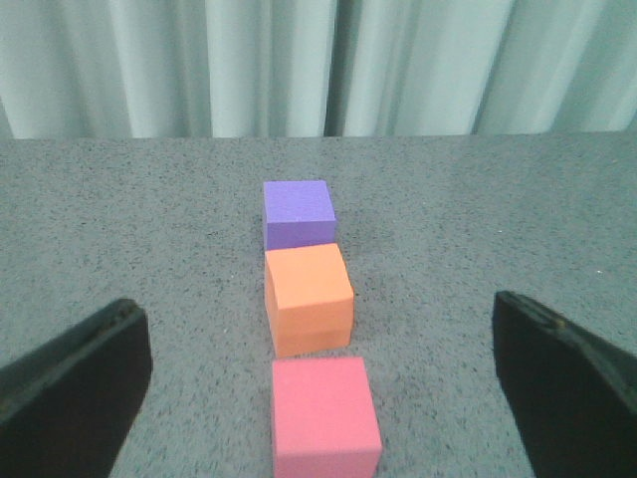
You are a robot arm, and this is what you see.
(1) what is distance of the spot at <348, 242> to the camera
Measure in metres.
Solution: Its depth is about 0.492 m.
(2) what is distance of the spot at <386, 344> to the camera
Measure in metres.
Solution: Its depth is about 0.401 m.
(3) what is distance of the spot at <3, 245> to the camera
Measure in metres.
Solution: Its depth is about 0.451 m.
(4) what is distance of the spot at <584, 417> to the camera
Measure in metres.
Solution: Its depth is about 0.072 m.
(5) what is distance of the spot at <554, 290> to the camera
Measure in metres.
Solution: Its depth is about 0.464 m.
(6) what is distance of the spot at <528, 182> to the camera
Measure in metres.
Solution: Its depth is about 0.601 m.
